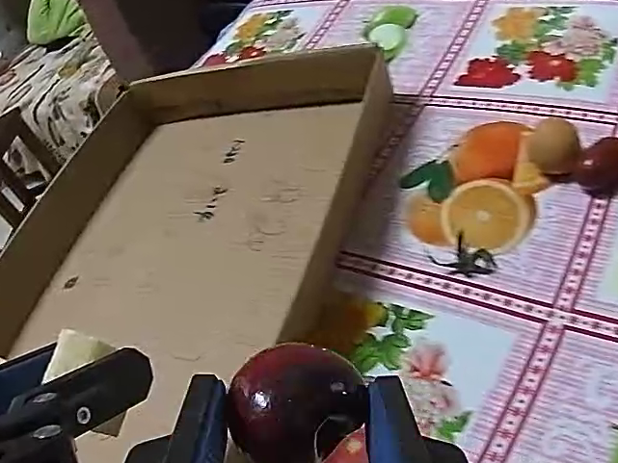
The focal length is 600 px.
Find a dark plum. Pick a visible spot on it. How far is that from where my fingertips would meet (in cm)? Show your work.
Where the fingertips would meet: at (296, 404), depth ≈ 12.9 cm
Dark plum: at (291, 421), depth ≈ 11.6 cm
Forward = object depth - fingertip depth = 11.6 - 12.9 = -1.3 cm
Right of the fingertips ≈ -0.1 cm
Down from the fingertips ≈ 0.0 cm
Distance = sqrt(forward^2 + right^2 + down^2) = sqrt((-1.3)^2 + (-0.1)^2 + 0.0^2) = 1.3 cm
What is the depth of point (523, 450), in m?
0.184
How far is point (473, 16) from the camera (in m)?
0.377
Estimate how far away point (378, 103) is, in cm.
32.1
